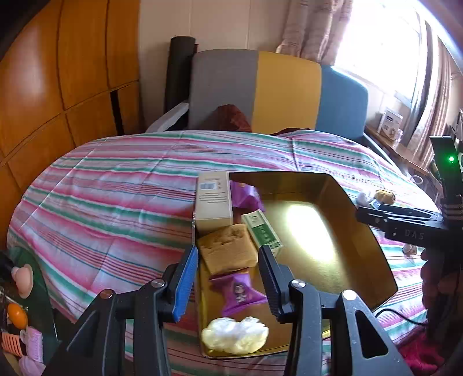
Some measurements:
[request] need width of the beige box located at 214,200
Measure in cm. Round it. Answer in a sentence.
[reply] The real width of the beige box located at 214,200 is roughly 5 cm.
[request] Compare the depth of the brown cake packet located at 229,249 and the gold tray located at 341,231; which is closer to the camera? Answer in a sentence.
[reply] Between the brown cake packet located at 229,249 and the gold tray located at 341,231, the one that comes first in depth is the brown cake packet.
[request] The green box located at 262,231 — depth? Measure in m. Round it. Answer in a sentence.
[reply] Seen from the camera, the green box located at 262,231 lies at a depth of 0.24 m.
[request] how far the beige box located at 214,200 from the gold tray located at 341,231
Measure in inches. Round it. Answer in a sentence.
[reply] The segment joining the beige box located at 214,200 and the gold tray located at 341,231 has a length of 10 in.
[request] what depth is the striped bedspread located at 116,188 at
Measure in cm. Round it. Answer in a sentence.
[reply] Along the camera's viewing axis, the striped bedspread located at 116,188 is 35 cm out.
